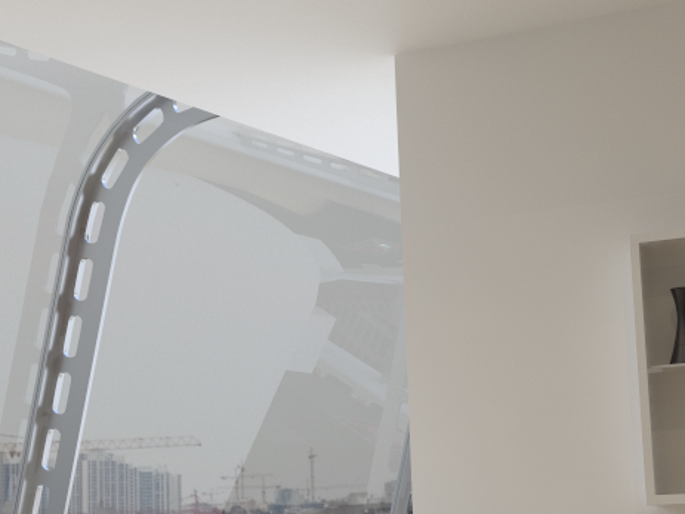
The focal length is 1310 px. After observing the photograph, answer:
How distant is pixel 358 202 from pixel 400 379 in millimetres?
1587

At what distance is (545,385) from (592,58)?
3.98ft

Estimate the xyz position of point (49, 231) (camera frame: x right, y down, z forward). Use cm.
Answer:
(-148, -13, 662)

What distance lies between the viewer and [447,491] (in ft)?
15.8

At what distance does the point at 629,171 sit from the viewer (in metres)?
4.77

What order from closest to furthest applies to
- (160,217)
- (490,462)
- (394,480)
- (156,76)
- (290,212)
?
1. (490,462)
2. (156,76)
3. (160,217)
4. (290,212)
5. (394,480)

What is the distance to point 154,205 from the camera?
7.13m

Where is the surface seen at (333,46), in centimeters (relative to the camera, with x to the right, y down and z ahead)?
(-4, -80, 511)

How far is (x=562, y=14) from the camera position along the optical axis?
4.89 m

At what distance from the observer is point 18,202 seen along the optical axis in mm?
6445

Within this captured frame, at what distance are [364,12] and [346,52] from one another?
39 centimetres

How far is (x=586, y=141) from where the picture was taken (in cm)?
486

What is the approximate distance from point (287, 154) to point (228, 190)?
391mm

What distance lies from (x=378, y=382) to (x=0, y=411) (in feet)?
10.5

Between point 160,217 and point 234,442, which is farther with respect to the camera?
point 234,442

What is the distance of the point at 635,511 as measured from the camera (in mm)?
4542

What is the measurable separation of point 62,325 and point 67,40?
2.16m

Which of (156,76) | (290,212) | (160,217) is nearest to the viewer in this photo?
(156,76)

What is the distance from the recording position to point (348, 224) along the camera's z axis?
8.38 metres

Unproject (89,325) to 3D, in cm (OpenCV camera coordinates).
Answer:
(-128, 34, 660)

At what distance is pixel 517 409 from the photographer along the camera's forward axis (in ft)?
15.7

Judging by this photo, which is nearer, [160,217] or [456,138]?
[456,138]

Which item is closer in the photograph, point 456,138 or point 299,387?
point 456,138
